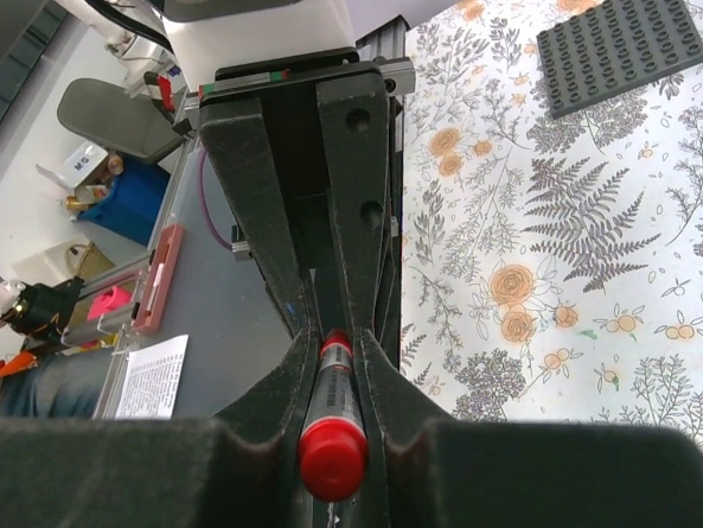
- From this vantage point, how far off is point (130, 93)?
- 1.356 m
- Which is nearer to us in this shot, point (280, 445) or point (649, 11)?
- Point (280, 445)
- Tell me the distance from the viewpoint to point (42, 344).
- 0.935 m
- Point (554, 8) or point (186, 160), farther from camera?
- Point (186, 160)
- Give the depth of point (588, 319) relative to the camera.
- 0.369 m
